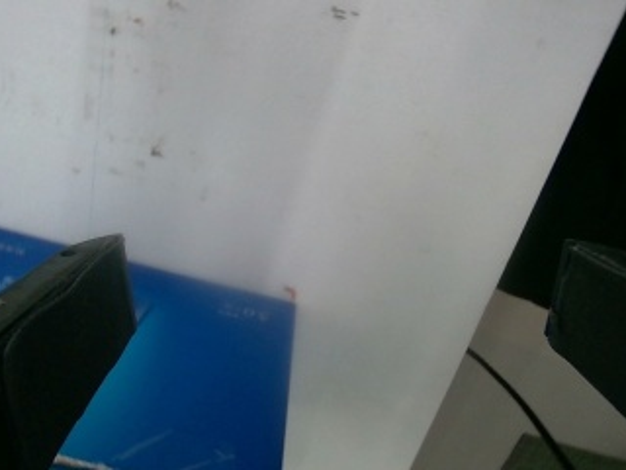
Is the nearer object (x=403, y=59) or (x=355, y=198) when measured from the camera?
(x=403, y=59)

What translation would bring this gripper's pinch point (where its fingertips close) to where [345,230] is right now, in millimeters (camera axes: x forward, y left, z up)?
(186, -17, 11)

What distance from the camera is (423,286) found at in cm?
31.6

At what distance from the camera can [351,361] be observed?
0.338 m

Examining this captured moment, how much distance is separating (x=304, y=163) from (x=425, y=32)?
10.8 cm

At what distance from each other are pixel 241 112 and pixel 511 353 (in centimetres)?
111.1

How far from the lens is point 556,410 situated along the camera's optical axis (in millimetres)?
1215

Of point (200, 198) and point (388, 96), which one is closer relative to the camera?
point (388, 96)

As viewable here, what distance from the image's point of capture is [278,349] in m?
0.263

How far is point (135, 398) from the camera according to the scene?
19.6 cm

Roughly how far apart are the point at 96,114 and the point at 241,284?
0.496 ft

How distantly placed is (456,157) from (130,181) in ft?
0.722

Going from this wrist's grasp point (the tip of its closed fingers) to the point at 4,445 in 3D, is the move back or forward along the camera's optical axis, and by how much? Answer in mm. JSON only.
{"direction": "back", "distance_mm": 55}

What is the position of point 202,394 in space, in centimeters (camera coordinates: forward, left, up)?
(21.1, 5.6, -8.0)

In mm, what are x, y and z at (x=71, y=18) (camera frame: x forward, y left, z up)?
(250, 146, 131)

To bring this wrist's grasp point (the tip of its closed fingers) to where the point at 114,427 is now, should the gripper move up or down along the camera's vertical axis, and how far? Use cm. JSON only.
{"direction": "down", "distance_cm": 7.5}

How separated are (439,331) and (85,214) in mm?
275

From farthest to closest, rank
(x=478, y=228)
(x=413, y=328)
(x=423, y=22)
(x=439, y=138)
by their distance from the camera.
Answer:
(x=413, y=328)
(x=478, y=228)
(x=439, y=138)
(x=423, y=22)

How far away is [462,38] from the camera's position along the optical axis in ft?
0.845

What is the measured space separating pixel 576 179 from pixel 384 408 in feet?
0.919

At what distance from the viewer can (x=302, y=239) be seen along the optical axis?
0.302 meters

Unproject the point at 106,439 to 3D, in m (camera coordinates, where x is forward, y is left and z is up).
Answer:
(0.173, 0.086, -0.085)

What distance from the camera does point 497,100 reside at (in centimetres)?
27.1

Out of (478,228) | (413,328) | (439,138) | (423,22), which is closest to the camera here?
(423,22)

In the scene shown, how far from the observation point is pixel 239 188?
0.288 m

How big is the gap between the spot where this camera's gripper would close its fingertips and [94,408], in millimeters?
141

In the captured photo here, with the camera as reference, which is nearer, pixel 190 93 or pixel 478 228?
pixel 190 93
